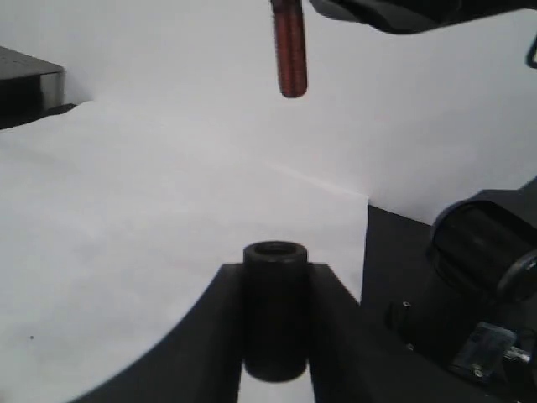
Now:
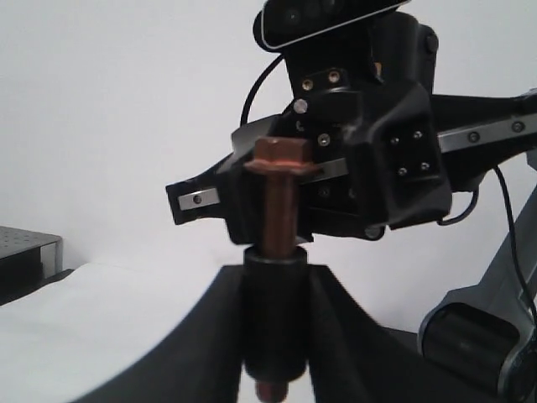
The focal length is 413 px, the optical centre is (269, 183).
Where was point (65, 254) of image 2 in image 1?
[67, 88]
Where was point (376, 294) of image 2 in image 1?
[383, 178]
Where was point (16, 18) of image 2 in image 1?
out of view
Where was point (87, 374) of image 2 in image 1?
[90, 209]
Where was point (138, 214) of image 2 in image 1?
[146, 56]
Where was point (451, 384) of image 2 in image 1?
on the gripper
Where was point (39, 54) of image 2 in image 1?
out of view
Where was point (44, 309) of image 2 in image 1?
[45, 140]
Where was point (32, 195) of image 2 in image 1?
[30, 15]
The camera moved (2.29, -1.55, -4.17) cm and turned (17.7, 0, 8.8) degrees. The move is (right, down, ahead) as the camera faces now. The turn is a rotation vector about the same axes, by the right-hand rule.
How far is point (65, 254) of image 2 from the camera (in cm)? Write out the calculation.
Same point in image 1: (67, 88)
Lens distortion: small
Corrected for the turn = (67, 88) rotated by (-17.7, 0, -8.8) degrees = (67, 248)
Disparity in y = 248 - 254 = -6 px, too small to triangulate
Estimated depth: about 88.2 cm
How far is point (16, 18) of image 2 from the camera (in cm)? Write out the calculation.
Same point in image 1: out of view, so can't triangulate
Estimated depth: about 82.5 cm
